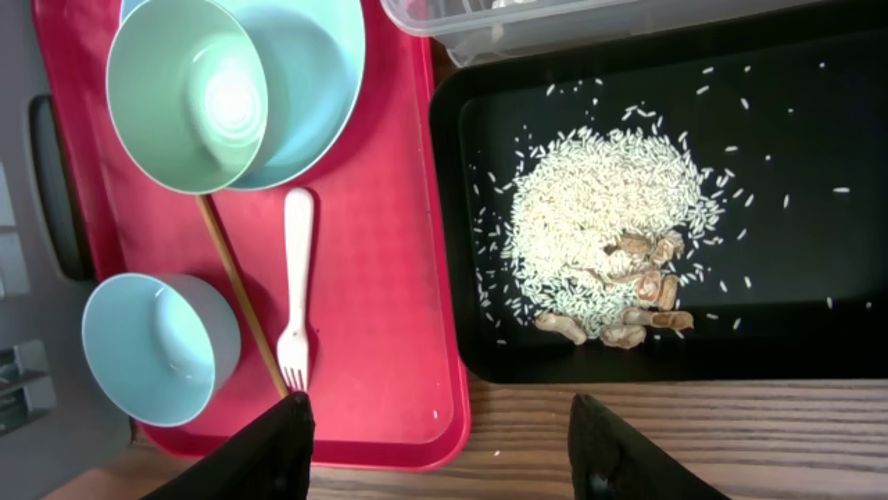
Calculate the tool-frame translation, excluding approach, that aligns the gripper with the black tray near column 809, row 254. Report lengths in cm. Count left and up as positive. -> (-21.2, -3.9)
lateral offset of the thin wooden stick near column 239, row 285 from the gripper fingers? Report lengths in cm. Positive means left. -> +15.7
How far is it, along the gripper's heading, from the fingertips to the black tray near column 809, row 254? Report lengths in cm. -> 16.2
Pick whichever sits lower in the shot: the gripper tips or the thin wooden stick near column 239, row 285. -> the gripper tips
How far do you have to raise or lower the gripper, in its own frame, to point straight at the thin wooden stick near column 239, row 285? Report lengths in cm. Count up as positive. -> -9.9
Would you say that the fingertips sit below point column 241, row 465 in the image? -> no
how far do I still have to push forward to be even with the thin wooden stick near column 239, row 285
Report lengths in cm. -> 23.2
